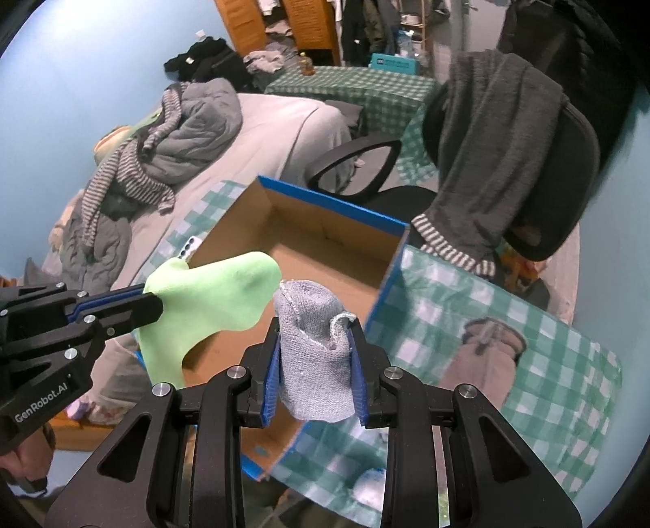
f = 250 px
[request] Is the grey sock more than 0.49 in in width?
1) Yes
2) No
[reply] 1
